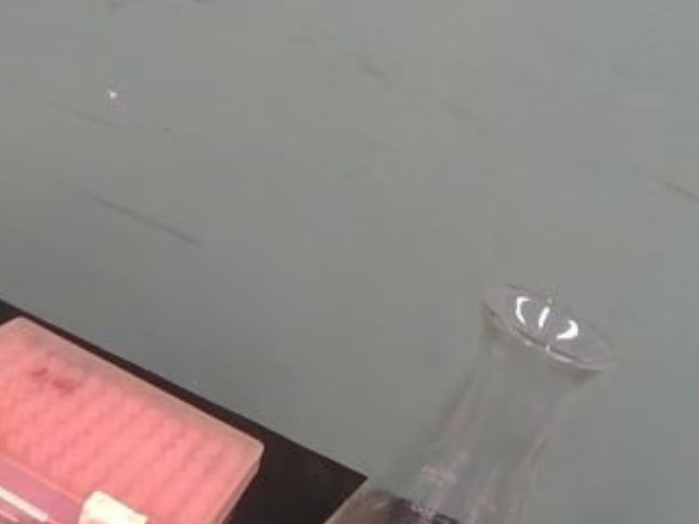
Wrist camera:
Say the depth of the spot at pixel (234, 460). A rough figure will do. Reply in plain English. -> The depth of the spot at pixel (234, 460) is 0.31m.
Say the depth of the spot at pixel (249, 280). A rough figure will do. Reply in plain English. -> The depth of the spot at pixel (249, 280) is 0.70m.
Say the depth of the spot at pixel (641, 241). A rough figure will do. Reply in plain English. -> The depth of the spot at pixel (641, 241) is 0.62m.
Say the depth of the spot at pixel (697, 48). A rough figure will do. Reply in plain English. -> The depth of the spot at pixel (697, 48) is 0.59m.
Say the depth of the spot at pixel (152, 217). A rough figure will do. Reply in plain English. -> The depth of the spot at pixel (152, 217) is 0.70m.
